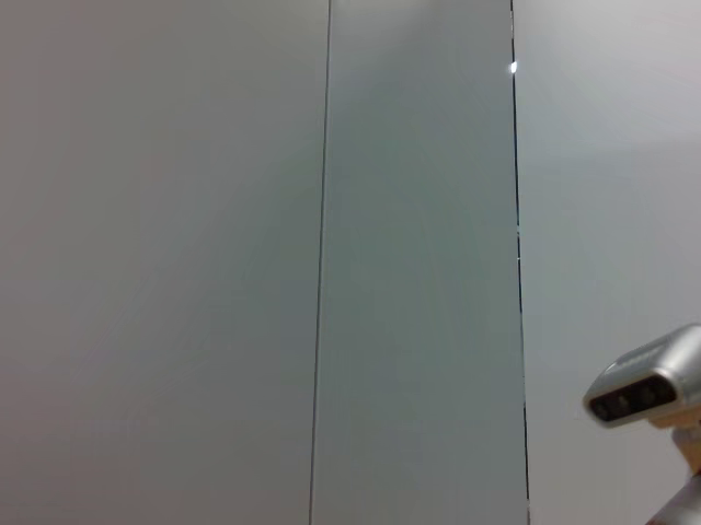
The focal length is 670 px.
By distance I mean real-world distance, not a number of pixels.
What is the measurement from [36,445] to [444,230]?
1.634 feet

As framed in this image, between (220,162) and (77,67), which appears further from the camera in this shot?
(220,162)

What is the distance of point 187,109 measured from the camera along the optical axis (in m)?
0.493

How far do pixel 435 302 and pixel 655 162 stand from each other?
0.329 metres

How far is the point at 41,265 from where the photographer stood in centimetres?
39.1

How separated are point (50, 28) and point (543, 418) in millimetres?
684

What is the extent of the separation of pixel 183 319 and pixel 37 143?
14.6 cm

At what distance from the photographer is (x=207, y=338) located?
47.8 cm

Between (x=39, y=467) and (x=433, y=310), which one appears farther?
(x=433, y=310)

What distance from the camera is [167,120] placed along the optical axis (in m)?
0.477

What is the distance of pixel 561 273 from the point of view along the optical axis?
848mm

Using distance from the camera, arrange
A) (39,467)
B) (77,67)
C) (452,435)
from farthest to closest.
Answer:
1. (452,435)
2. (77,67)
3. (39,467)

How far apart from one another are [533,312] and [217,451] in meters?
0.517

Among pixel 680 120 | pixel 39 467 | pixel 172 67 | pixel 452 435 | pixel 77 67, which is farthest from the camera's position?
pixel 680 120

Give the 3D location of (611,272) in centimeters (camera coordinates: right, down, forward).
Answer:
(32.4, 0.9, 81.1)

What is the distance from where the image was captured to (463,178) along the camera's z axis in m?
0.809

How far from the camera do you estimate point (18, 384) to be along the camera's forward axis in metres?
0.374

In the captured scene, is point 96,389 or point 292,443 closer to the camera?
point 96,389

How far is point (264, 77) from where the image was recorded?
0.565 m

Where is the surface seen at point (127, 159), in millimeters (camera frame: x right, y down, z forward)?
(-143, -71, 446)

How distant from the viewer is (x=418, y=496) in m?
0.650

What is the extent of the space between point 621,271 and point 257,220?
1.597 feet

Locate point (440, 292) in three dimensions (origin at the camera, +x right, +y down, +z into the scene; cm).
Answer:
(10.8, 3.0, 73.4)
